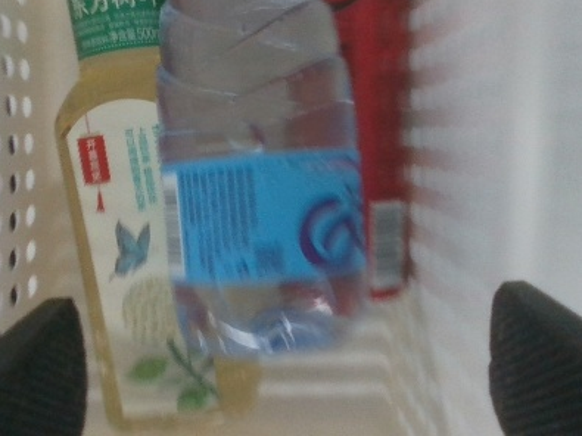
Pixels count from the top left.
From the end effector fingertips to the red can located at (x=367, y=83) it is 14.3 centimetres.
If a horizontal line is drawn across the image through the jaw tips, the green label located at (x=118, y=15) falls above it.
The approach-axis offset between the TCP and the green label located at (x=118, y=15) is 15.6 centimetres.
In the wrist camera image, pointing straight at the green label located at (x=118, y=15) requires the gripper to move up.
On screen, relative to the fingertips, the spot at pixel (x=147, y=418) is lower.
